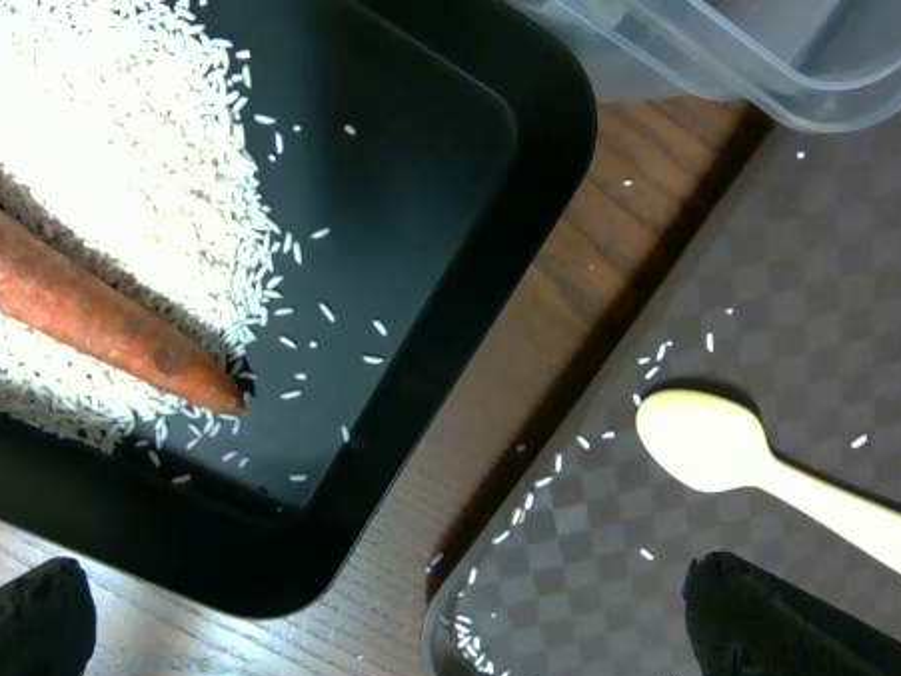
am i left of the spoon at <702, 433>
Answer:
yep
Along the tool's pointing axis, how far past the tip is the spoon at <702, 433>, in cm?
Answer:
approximately 13.0 cm
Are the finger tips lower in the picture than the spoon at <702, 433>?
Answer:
yep
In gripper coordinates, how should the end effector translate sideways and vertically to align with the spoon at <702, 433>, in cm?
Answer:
right by 11.7 cm / down by 5.5 cm
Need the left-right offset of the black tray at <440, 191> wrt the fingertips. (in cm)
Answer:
right by 1.8 cm
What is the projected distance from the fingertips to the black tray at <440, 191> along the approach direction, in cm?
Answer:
approximately 13.8 cm
